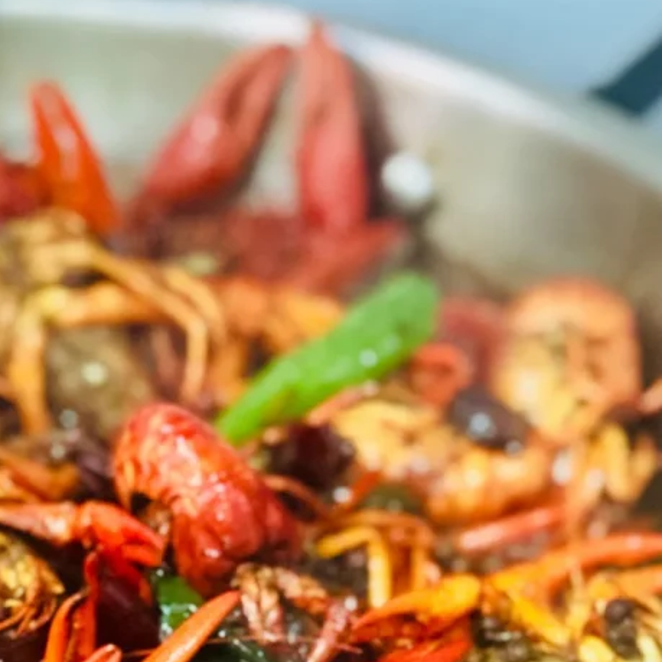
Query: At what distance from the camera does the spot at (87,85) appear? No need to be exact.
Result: 46 centimeters, roughly.
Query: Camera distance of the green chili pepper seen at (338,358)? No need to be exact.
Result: Approximately 40 centimeters.
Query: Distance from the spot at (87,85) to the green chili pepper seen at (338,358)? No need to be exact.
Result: Approximately 10 centimeters.
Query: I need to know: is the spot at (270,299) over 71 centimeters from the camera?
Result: no
